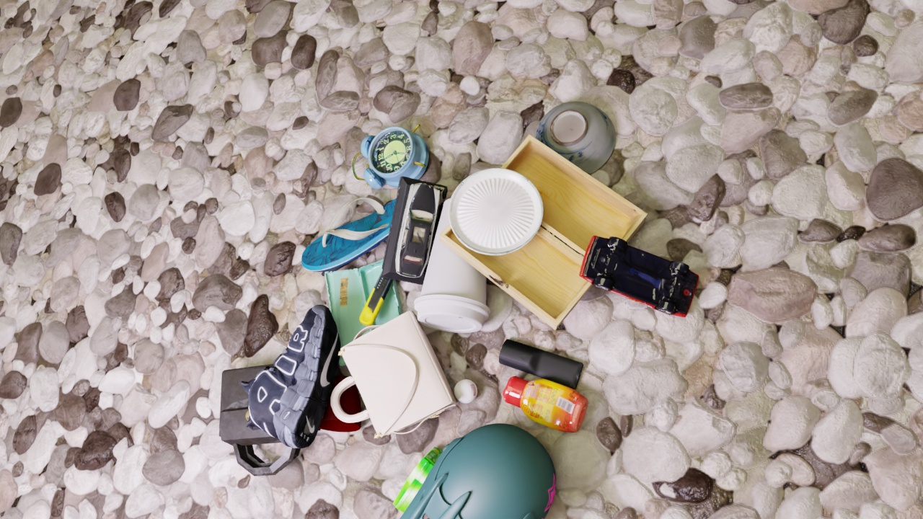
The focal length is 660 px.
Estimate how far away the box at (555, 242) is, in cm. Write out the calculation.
Edge pixels: (589, 174), (498, 287)
True span parallel to the image plane ~ 24.3 cm
Apparent span = sqrt((589 - 498)**2 + (287 - 174)**2) = 145 px
Distance = focal length * true span / apparent span = 660 * 24.3 / 145 = 110.6 cm
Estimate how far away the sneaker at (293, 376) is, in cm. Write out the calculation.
Edge pixels: (328, 308), (265, 432)
True span parallel to the image plane ~ 24.3 cm
Apparent span = sqrt((328 - 265)**2 + (432 - 308)**2) = 139 px
Distance = focal length * true span / apparent span = 660 * 24.3 / 139 = 115.4 cm
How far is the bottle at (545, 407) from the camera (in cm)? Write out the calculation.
Edge pixels: (504, 387), (584, 417)
True span parallel to the image plane ~ 13.9 cm
Apparent span = sqrt((584 - 504)**2 + (417 - 387)**2) = 85 px
Distance = focal length * true span / apparent span = 660 * 13.9 / 85 = 107.9 cm
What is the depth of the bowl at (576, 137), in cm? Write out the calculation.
Edge pixels: (547, 112), (611, 155)
True span parallel to the image plane ~ 13.7 cm
Apparent span = sqrt((611 - 547)**2 + (155 - 112)**2) = 77 px
Distance = focal length * true span / apparent span = 660 * 13.7 / 77 = 117.4 cm
